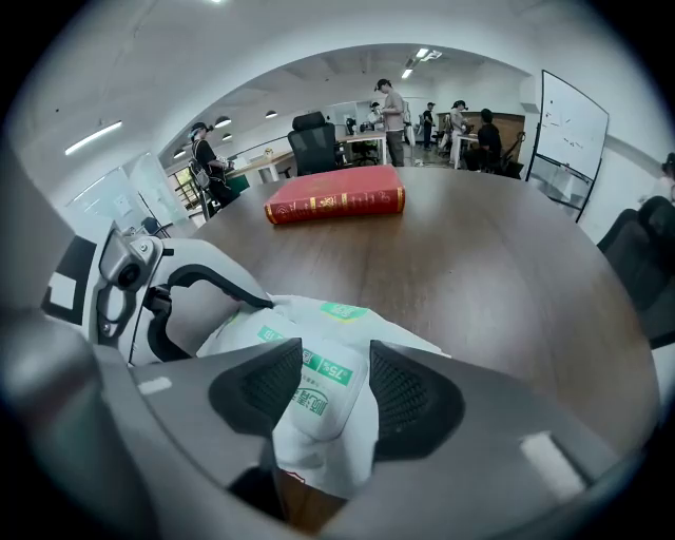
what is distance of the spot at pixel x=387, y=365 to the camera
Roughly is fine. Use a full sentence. In camera coordinates, the spot at pixel x=387, y=365 has a depth of 74 mm.
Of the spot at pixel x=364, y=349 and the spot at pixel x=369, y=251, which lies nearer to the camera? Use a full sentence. Between the spot at pixel x=364, y=349 and the spot at pixel x=369, y=251, the one closer to the camera is the spot at pixel x=364, y=349.
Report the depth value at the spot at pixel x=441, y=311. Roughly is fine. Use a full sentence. The distance between the lens and the spot at pixel x=441, y=311 is 144 mm.
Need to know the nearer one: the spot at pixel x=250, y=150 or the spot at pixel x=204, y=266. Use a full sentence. Of the spot at pixel x=204, y=266 and the spot at pixel x=250, y=150, the one nearer the lens is the spot at pixel x=204, y=266.
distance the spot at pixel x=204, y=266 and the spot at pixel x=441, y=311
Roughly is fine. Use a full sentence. The straight-line distance between the spot at pixel x=204, y=266 and the spot at pixel x=441, y=311 is 227 mm.
